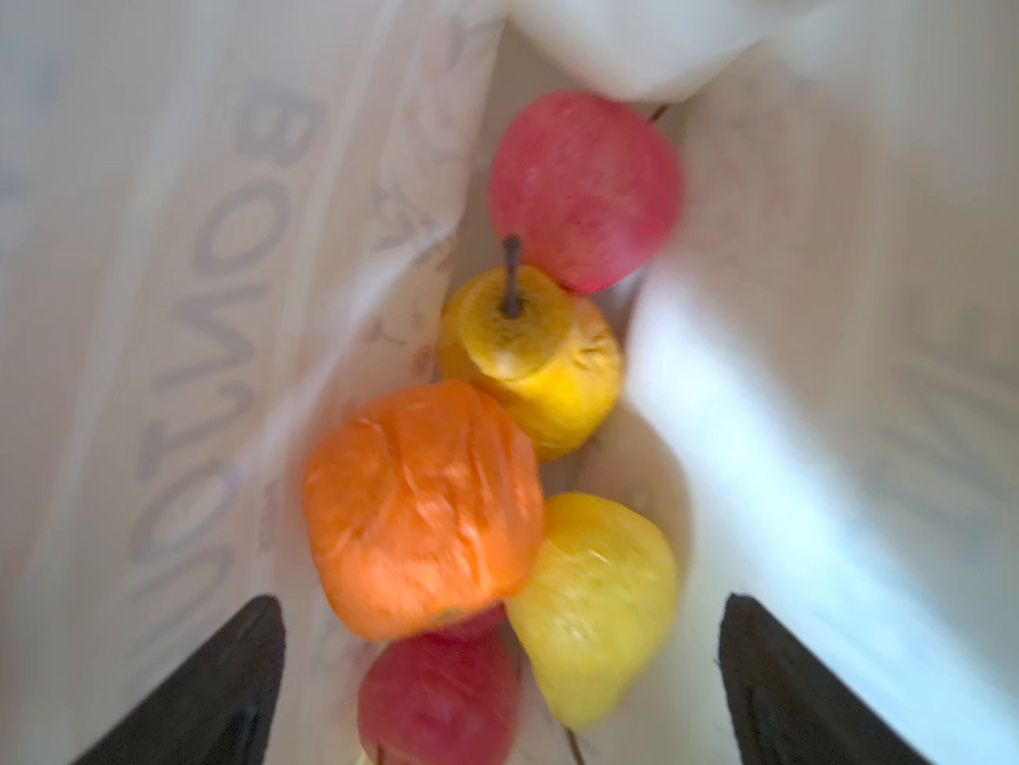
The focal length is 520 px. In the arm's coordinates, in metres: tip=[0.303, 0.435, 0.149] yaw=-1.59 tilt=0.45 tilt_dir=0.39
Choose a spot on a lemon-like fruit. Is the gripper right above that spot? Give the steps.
Lemon-like fruit: at (592, 615)
Where the gripper would land: (523, 531)
Offset right in the image ≈ 0.018 m
Offset up in the image ≈ -0.028 m
Image right, in the arm's axes = (cos(yaw), sin(yaw)) = (cos(-1.59), sin(-1.59)) = (-0.019, -1.000)
Image up, in the arm's axes = (-sin(yaw), cos(yaw)) = (1.000, -0.019)
Move = offset right · image right + offset up · image up = 0.018 · (-0.019, -1.000) + (-0.028) · (1.000, -0.019) = (-0.028, -0.017) m
Target = tip + move = (0.303, 0.435) + (-0.028, -0.017) = (0.275, 0.418) m
Distance to move = √((-0.028)² + (-0.017)²) = 0.033 m
Lined up (within 0.02 m)? 0.033 ≥ 0.02, so no
